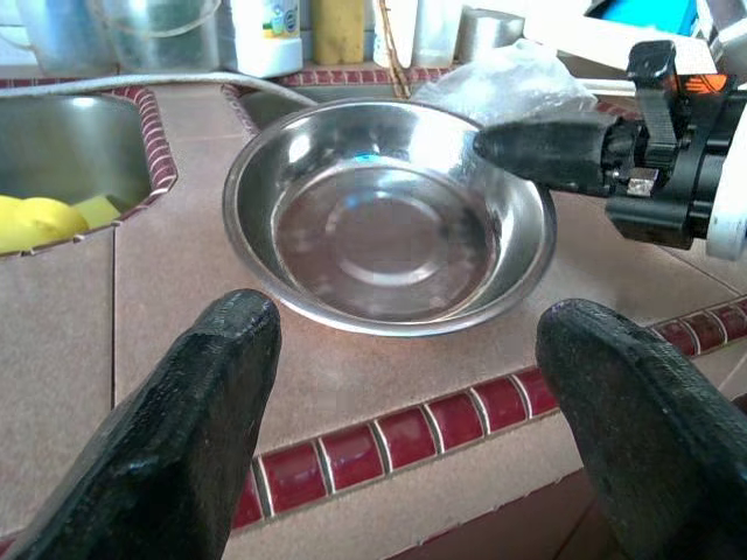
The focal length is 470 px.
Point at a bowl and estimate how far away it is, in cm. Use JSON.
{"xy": [367, 215], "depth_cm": 23.6}
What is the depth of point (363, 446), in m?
0.151
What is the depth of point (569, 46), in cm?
57.2
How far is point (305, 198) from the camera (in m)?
0.233
